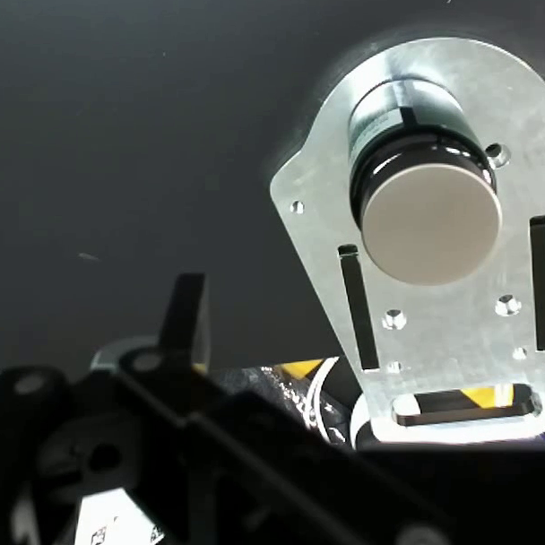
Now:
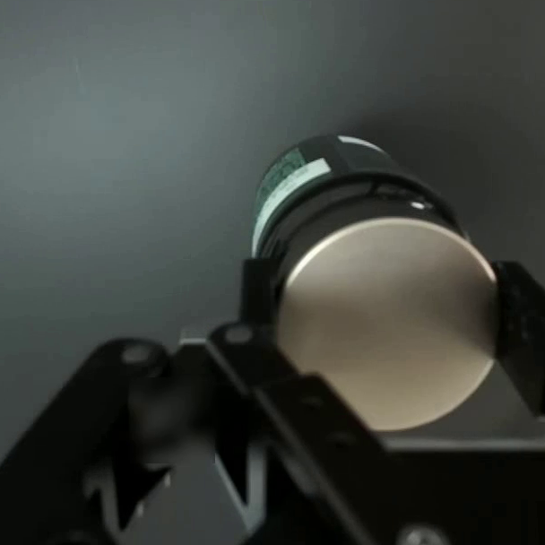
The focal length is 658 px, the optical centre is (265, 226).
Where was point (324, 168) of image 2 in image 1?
moved
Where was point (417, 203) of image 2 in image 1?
moved
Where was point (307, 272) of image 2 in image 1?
moved
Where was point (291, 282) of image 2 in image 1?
moved
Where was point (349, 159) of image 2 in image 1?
moved
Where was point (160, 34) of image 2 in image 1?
out of view
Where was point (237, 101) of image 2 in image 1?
out of view
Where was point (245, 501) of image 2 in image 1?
on the gripper
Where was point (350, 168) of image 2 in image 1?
moved
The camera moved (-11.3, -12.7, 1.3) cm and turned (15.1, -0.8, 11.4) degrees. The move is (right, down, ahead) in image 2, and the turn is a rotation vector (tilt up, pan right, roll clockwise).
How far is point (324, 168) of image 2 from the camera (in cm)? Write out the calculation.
Same point in image 1: it moved, so can't triangulate
Depth by eye: about 20.5 cm
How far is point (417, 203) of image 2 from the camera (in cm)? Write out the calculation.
Same point in image 1: it moved, so can't triangulate
Depth by eye: about 17.1 cm
